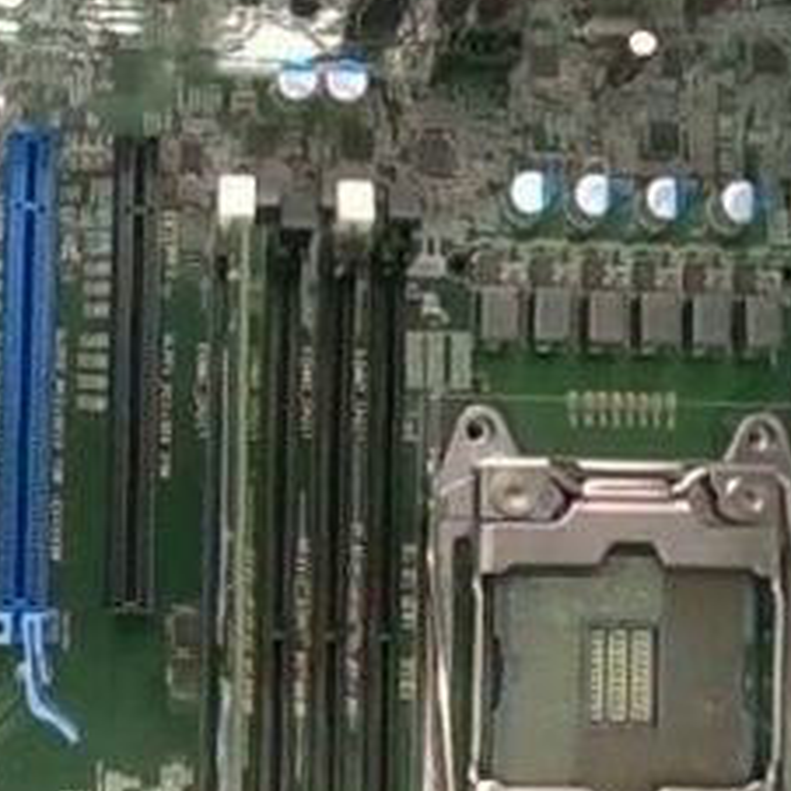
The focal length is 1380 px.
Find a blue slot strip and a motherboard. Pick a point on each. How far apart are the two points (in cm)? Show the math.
Blue slot strip: pixel (15, 617), depth ≈ 25.7 cm
Motherboard: pixel (264, 463), depth ≈ 26.7 cm
Difference across the image ≈ 5.5 cm
Depth difference = 26.7 − 25.7 = 1.0 cm
Total distance = √(difference across the image² + depth difference²) = √(5.5² + 1.0²) = 5.6 cm
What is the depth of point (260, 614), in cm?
26.7
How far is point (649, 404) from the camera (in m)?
0.272
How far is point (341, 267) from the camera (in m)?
0.263
